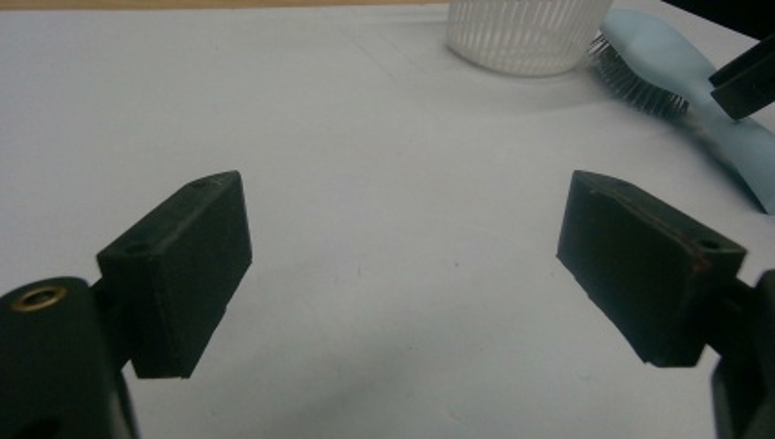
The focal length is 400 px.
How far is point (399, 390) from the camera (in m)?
0.13
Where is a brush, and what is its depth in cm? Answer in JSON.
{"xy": [655, 70], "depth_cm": 29.2}
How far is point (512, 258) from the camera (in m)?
0.18
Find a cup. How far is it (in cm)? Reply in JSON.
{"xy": [523, 37], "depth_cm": 29.8}
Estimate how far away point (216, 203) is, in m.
0.08
